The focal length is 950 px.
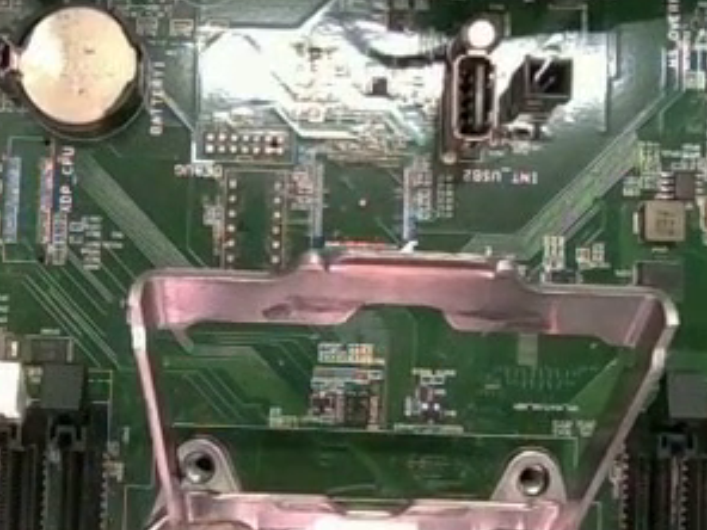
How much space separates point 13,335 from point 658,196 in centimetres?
11.2

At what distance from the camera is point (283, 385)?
0.159 meters

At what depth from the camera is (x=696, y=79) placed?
0.169 metres

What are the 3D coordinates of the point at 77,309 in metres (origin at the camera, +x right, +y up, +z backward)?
(-0.047, -0.007, -0.158)

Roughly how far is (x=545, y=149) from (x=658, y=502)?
0.204 ft

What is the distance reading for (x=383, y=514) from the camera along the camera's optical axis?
151 mm

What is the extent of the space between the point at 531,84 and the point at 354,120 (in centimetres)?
3.0

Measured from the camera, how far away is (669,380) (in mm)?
151

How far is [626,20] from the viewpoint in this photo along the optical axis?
0.169 m

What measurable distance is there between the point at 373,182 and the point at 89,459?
0.219ft

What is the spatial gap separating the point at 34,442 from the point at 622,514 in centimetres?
9.8

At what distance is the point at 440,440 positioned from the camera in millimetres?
159

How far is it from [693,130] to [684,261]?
0.023 metres

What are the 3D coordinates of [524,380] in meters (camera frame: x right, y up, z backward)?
(0.029, -0.020, -0.161)

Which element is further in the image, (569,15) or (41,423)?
(569,15)

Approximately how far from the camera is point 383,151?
164 mm

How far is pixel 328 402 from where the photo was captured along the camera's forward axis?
0.521ft

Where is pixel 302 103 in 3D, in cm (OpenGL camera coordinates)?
(-0.9, 2.7, -16.5)

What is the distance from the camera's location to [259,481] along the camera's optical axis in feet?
0.513
